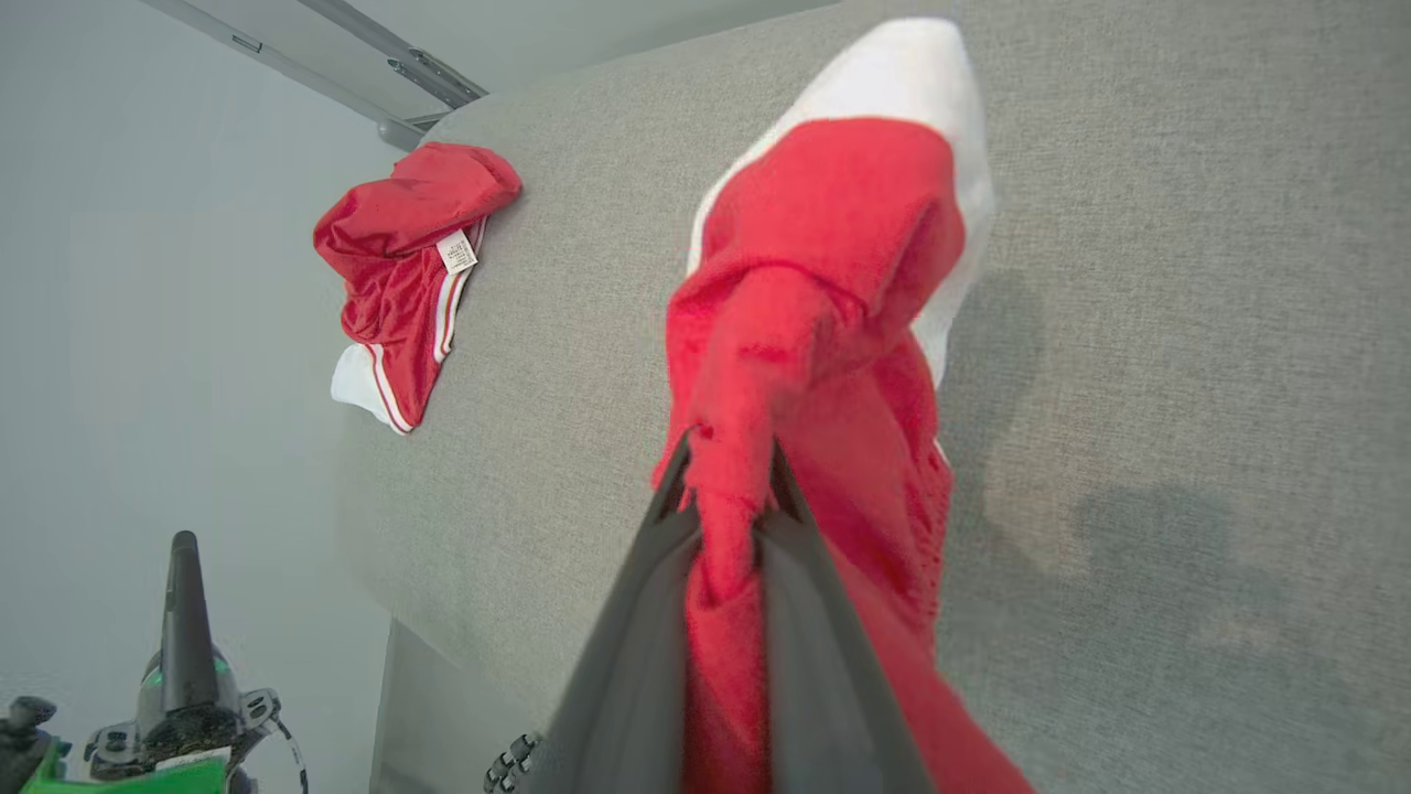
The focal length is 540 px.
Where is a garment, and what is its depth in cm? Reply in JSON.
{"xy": [453, 183], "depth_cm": 43.5}
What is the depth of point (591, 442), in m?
0.349
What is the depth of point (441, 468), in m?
0.444
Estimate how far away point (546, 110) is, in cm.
46.1
